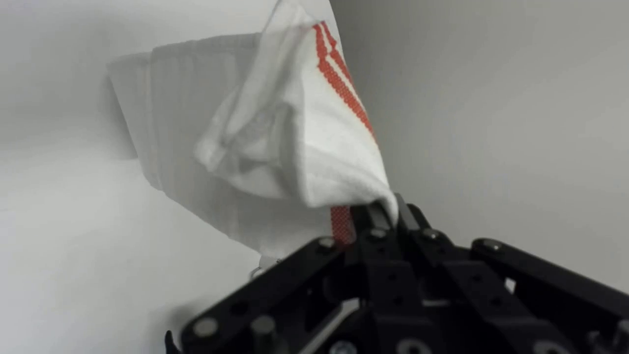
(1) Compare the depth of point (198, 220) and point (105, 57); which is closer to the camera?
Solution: point (105, 57)
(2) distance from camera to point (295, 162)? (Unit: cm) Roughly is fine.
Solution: 15 cm
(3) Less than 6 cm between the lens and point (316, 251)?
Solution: no
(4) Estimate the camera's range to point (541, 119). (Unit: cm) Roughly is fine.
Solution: 79 cm
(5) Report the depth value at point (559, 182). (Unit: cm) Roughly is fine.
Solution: 81 cm
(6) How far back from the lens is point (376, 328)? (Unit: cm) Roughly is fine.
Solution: 8 cm
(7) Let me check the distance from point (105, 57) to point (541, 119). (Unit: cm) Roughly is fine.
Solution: 84 cm
